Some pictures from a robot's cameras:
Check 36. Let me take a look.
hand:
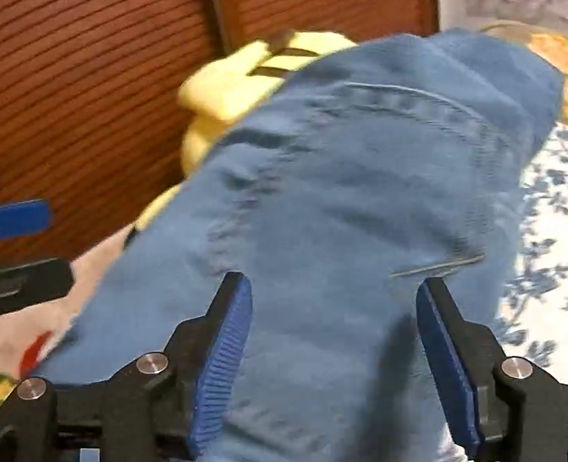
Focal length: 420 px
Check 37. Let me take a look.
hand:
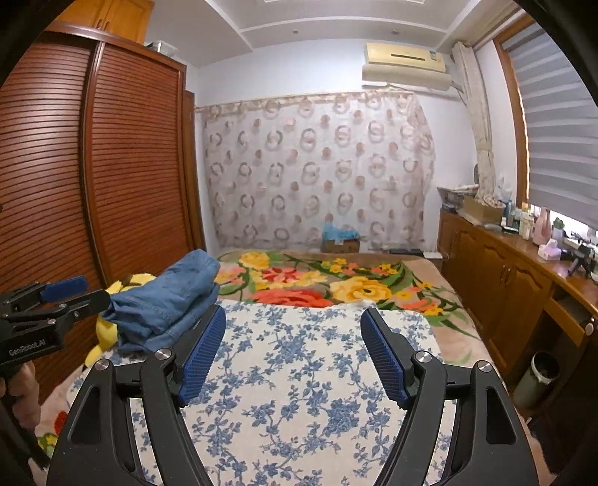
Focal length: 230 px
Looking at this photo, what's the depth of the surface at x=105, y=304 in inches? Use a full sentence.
The range from the camera to the surface at x=105, y=304 is 5.5 inches.
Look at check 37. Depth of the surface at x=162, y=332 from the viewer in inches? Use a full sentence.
The camera sees the surface at x=162, y=332 at a depth of 15.3 inches.
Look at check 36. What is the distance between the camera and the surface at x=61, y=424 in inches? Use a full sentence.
The camera depth at the surface at x=61, y=424 is 2.7 inches.
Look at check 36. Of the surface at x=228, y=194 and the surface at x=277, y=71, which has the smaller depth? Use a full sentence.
Comparing how far the surface at x=228, y=194 and the surface at x=277, y=71 are from the camera, the nearer is the surface at x=228, y=194.
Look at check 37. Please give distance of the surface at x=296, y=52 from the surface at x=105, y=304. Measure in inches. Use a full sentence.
The segment joining the surface at x=296, y=52 and the surface at x=105, y=304 has a length of 100.2 inches.
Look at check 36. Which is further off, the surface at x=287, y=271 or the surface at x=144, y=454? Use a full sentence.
Out of the surface at x=287, y=271 and the surface at x=144, y=454, the one further from the camera is the surface at x=287, y=271.
